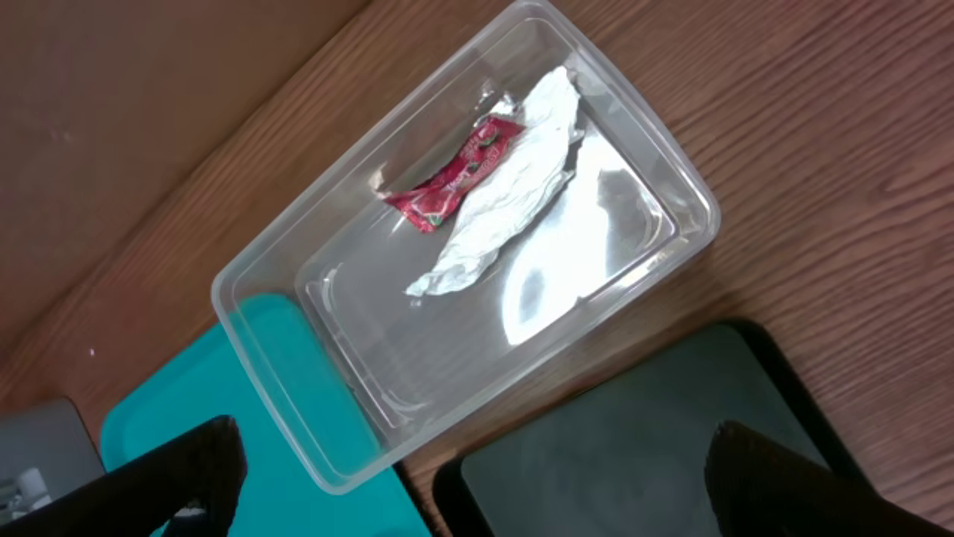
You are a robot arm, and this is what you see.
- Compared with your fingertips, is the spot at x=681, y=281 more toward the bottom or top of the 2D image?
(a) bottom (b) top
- b
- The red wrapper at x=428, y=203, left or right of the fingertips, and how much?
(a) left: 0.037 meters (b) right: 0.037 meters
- a
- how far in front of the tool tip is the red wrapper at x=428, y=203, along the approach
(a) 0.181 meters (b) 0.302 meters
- b
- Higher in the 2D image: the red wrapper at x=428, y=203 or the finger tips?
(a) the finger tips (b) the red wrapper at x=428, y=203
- b
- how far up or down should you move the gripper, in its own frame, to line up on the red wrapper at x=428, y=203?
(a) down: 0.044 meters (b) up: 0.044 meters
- a
